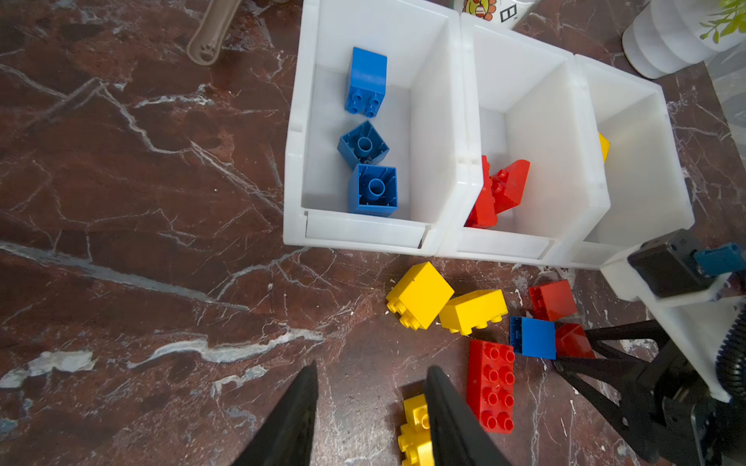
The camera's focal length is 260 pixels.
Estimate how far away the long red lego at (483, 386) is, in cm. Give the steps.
True size ≈ 3.8 cm
Endpoints: (467, 386), (513, 386)
Apparent size = 513 − 467 = 46 px
Distance = focal length × true size ÷ apparent size = 260 × 3.8 ÷ 46 = 21.5 cm
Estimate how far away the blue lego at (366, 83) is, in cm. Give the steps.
True size ≈ 3.3 cm
Endpoints: (348, 80), (385, 86)
Apparent size = √((385 − 348)² + (86 − 80)²) = 37 px
Distance = focal length × true size ÷ apparent size = 260 × 3.3 ÷ 37 = 23.2 cm
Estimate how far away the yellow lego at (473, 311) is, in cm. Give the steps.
True size ≈ 5.6 cm
Endpoints: (441, 323), (504, 301)
Apparent size = √((504 − 441)² + (323 − 301)²) = 67 px
Distance = focal length × true size ÷ apparent size = 260 × 5.6 ÷ 67 = 21.7 cm
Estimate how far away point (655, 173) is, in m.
0.267
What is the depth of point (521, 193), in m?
0.251
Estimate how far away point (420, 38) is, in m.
0.225
